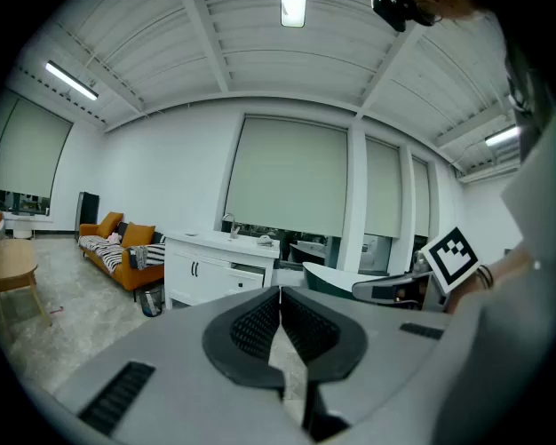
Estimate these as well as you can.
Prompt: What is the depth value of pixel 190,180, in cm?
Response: Somewhere near 152.7 cm.

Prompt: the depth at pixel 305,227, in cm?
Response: The camera is 167.2 cm from pixel 305,227.

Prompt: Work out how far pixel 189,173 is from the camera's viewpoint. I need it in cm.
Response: 153.3 cm, roughly.

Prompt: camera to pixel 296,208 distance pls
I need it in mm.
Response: Around 1682 mm.

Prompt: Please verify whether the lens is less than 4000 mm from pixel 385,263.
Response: Yes

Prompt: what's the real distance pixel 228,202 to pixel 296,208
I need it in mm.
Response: Estimated: 881 mm.

